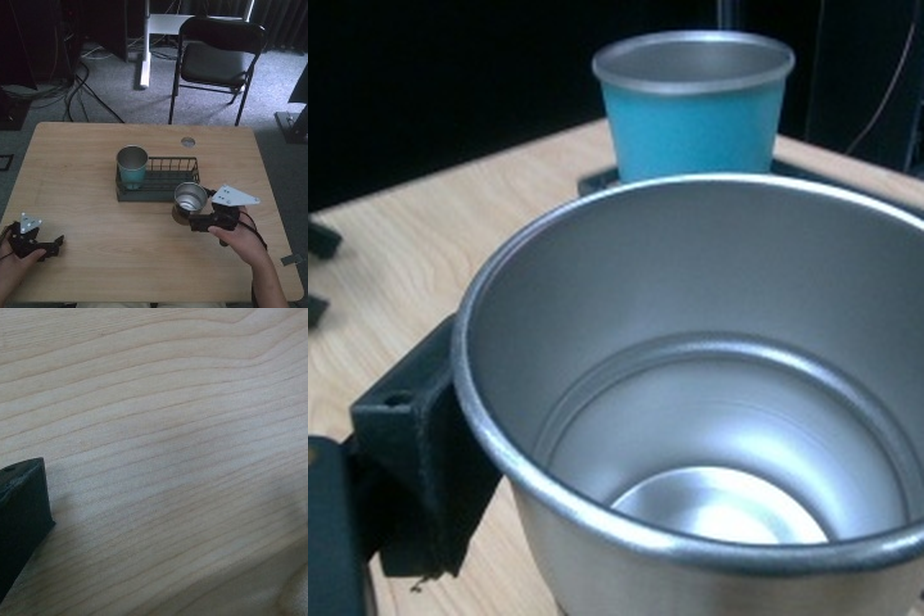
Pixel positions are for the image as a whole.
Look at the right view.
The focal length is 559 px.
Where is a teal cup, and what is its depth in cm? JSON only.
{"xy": [696, 103], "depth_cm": 20.4}
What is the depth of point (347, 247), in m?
0.45
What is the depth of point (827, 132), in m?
1.60
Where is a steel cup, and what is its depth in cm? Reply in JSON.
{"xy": [753, 424], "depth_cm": 13.0}
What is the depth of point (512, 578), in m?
0.22
